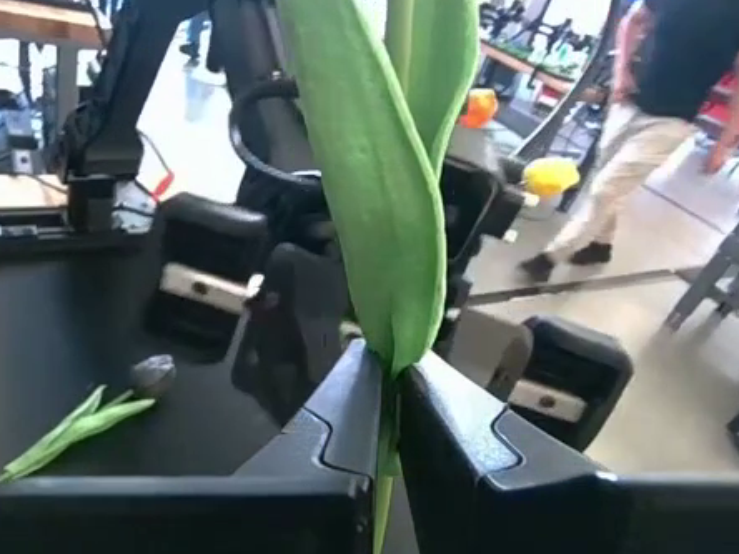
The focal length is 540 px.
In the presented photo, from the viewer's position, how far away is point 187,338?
8.39 inches

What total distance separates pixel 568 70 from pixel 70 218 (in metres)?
3.316

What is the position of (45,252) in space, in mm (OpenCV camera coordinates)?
(-368, -28, 595)

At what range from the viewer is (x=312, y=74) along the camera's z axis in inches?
3.59

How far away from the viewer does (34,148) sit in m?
1.920

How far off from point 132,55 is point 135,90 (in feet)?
0.150

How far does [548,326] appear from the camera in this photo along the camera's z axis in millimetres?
205

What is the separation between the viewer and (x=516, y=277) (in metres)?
2.776

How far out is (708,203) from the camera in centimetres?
491.4

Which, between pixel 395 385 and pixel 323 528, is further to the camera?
pixel 395 385

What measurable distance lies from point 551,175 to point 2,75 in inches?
108.92

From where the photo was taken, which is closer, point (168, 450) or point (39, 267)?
point (168, 450)

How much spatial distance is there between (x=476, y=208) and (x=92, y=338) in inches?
17.75

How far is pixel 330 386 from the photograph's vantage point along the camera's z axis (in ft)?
0.267

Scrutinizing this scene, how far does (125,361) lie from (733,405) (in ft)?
8.709

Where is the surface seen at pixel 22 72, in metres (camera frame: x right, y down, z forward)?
(-1.533, -0.904, 2.297)

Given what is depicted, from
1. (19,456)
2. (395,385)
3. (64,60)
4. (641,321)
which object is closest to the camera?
(395,385)

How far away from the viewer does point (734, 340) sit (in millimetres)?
2919

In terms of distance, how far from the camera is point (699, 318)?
300.2cm

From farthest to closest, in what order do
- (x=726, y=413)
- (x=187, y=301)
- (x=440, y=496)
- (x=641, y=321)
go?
(x=641, y=321) > (x=726, y=413) > (x=187, y=301) > (x=440, y=496)

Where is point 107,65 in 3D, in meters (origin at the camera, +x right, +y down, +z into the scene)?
(-0.246, -0.198, 0.492)

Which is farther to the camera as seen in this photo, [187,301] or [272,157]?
[272,157]

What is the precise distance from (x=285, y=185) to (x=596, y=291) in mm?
2892
